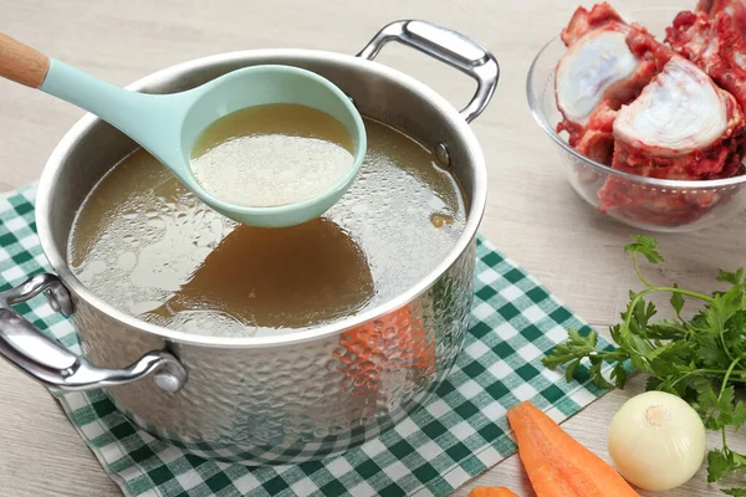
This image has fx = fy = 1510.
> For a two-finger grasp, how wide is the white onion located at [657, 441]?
Approximately 5.6 cm
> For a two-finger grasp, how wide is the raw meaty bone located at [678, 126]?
Approximately 7.0 cm
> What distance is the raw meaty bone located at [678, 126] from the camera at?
Approximately 94.9 cm
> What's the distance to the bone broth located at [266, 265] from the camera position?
Approximately 86.4 cm
